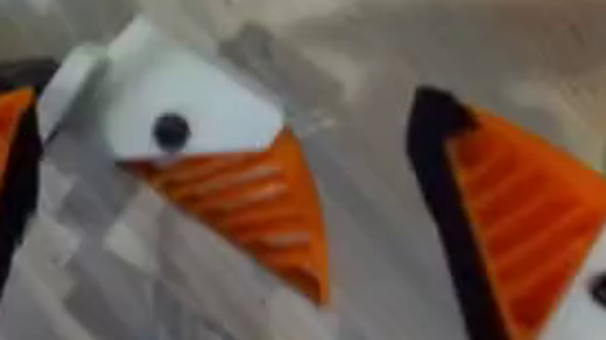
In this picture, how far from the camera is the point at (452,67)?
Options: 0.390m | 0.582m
0.390m

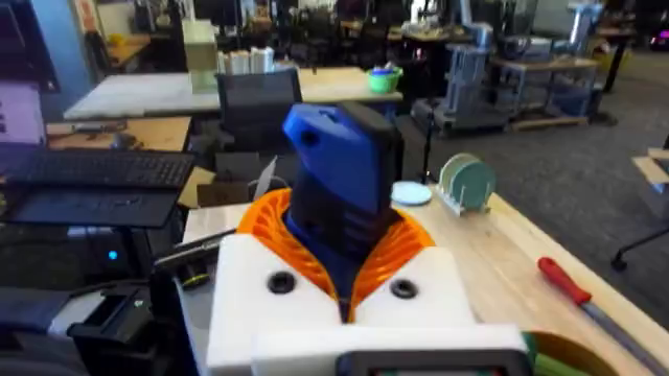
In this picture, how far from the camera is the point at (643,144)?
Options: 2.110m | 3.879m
3.879m

